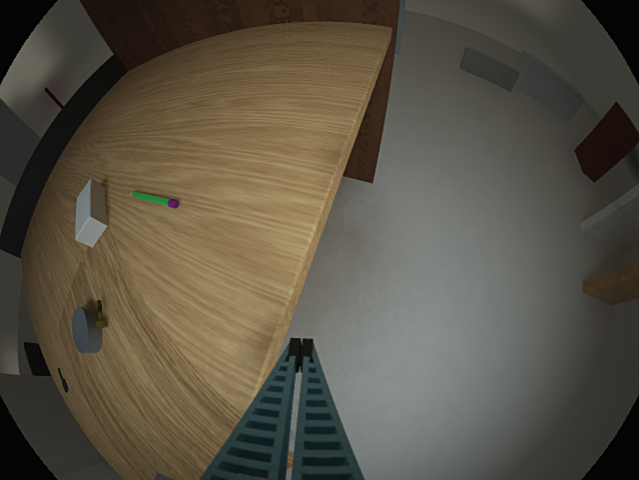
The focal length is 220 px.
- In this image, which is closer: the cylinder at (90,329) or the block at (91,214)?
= cylinder
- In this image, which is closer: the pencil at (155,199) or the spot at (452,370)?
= pencil at (155,199)
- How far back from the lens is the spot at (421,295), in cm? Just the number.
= 71
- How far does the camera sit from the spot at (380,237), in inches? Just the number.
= 31
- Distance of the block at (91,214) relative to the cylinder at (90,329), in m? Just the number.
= 0.13
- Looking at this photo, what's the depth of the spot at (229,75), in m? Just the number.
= 0.25
